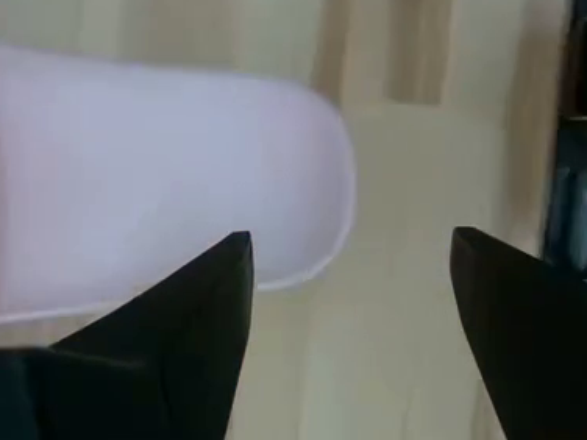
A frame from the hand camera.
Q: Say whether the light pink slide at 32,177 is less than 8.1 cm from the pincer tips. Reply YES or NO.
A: NO
